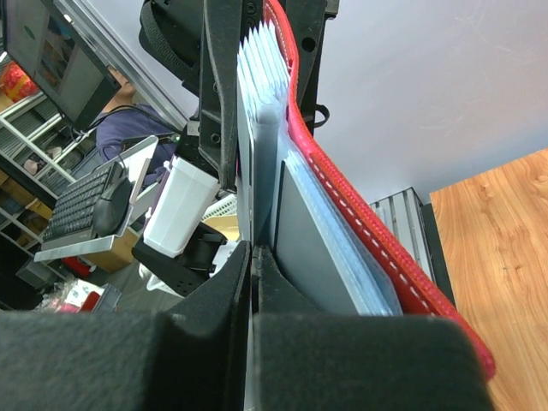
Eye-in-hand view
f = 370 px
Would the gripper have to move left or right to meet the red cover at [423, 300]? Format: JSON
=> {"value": "right"}
